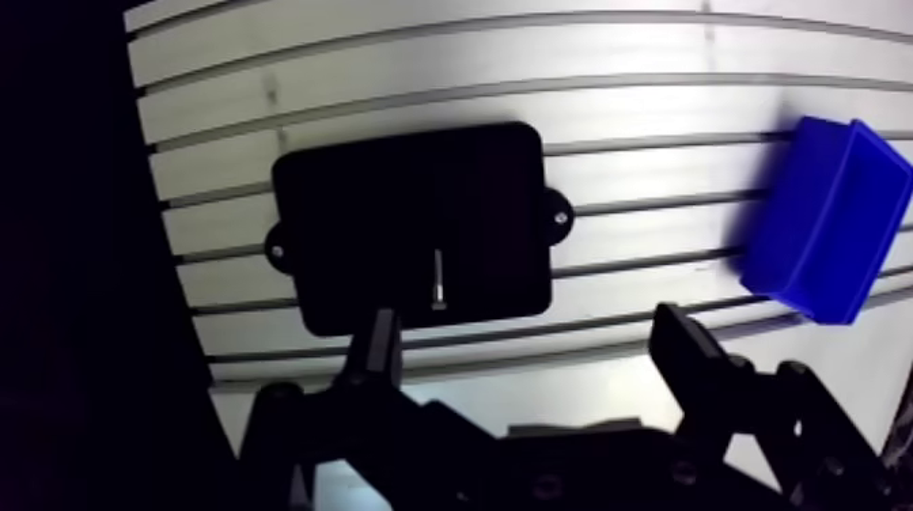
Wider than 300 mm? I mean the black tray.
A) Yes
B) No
B) No
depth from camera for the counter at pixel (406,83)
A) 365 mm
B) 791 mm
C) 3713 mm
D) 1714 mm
A) 365 mm
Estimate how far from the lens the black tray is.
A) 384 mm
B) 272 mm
A) 384 mm
